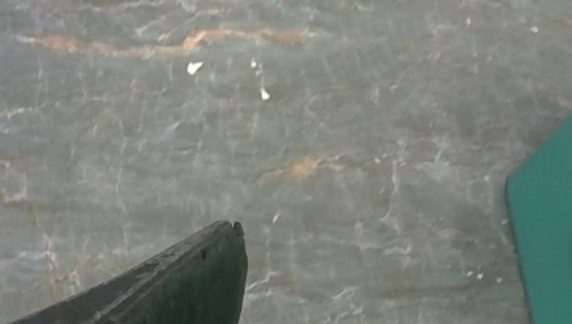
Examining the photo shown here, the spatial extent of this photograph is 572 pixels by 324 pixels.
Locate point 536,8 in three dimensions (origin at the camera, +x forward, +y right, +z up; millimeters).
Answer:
(545, 208, 129)

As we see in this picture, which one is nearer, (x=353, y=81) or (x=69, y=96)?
(x=69, y=96)

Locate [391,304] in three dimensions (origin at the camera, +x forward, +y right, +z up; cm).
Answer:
(41.9, 6.5, -8.7)

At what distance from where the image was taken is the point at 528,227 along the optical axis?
1.409 ft

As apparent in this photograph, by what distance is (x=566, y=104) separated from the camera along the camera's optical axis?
0.508 m

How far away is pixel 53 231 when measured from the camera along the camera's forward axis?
411mm

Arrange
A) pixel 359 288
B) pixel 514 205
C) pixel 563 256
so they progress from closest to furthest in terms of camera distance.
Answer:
pixel 563 256 → pixel 359 288 → pixel 514 205

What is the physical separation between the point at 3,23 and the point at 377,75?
0.763 feet

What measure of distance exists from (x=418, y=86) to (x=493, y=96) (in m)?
0.060

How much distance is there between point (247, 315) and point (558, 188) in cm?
19.7

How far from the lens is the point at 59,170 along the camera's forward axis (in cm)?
42.6

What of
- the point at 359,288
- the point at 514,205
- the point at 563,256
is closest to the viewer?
the point at 563,256

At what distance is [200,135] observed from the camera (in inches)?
17.64

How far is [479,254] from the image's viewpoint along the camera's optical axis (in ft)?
1.451

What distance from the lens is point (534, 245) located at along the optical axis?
42.2 cm

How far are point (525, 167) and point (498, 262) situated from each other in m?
0.066

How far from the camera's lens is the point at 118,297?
0.354 feet

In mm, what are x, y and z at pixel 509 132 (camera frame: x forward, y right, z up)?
(487, 164, 22)

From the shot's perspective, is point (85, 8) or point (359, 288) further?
point (85, 8)

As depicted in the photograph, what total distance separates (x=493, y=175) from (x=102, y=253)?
0.829 feet

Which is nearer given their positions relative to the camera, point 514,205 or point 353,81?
point 514,205

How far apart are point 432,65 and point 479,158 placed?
3.10 inches

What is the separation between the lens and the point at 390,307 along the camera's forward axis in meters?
0.419
